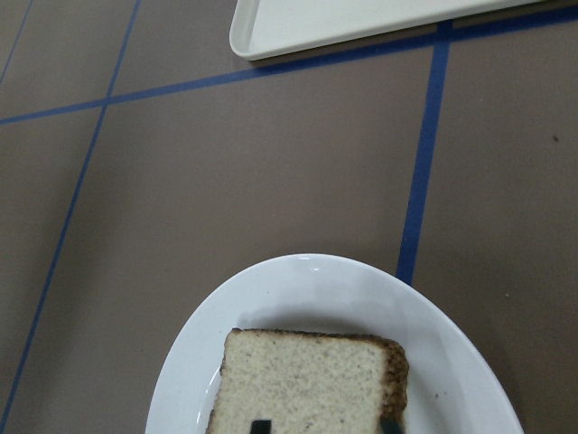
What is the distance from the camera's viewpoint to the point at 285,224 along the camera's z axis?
30.3 centimetres

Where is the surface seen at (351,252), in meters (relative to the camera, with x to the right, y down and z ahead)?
(0.039, 0.024, 0.267)

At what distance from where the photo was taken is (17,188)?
588mm

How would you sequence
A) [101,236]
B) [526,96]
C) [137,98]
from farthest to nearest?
[137,98] → [101,236] → [526,96]

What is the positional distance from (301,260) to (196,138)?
201 millimetres

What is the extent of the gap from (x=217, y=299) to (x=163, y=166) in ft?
0.608

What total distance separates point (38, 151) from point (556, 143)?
2.007 feet

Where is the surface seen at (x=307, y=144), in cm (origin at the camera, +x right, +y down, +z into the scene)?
(1.3, -5.3, 31.2)

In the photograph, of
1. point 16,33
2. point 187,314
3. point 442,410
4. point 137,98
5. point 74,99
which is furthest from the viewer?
point 16,33

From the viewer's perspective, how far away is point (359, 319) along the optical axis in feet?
0.734

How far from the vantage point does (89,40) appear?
0.589 meters

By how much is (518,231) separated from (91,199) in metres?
0.421

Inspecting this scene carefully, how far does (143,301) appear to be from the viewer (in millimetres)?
367

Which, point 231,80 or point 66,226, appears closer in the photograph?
point 231,80

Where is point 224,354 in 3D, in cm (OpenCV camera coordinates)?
(-3.9, 8.2, 24.7)

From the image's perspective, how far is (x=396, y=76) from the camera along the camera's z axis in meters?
0.285

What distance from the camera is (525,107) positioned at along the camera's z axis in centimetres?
23.2

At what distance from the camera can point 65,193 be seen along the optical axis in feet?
1.651

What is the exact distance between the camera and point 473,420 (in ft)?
0.595

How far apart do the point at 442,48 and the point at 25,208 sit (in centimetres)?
54.3

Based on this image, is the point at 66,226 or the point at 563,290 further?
the point at 66,226

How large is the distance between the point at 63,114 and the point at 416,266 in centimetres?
53.0

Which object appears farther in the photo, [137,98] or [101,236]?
[137,98]
